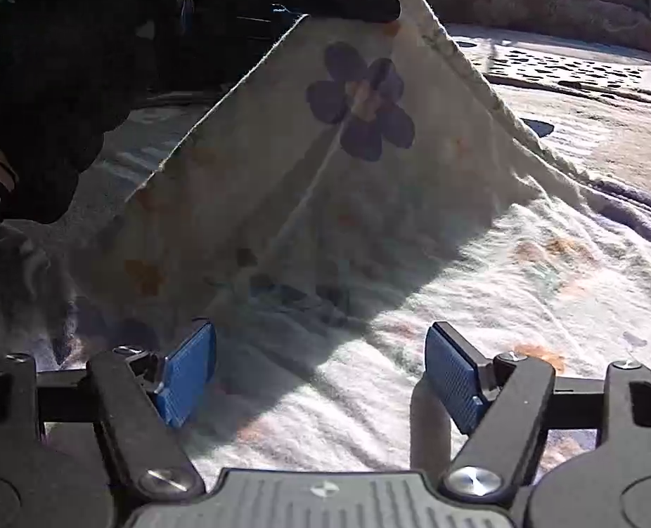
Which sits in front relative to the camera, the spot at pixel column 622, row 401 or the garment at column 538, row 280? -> the spot at pixel column 622, row 401
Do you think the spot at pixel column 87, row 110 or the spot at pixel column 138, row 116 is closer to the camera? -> the spot at pixel column 87, row 110
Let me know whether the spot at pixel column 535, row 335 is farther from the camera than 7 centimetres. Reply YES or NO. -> YES
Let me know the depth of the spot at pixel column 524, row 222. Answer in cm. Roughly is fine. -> approximately 24 centimetres
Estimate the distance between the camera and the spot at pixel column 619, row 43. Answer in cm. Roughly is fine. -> approximately 95 centimetres
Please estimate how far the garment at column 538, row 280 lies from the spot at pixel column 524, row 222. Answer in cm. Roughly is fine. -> approximately 5 centimetres
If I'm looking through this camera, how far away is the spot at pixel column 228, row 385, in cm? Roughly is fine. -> approximately 17 centimetres
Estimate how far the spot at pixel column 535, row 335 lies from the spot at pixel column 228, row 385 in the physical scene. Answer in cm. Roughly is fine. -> approximately 11 centimetres
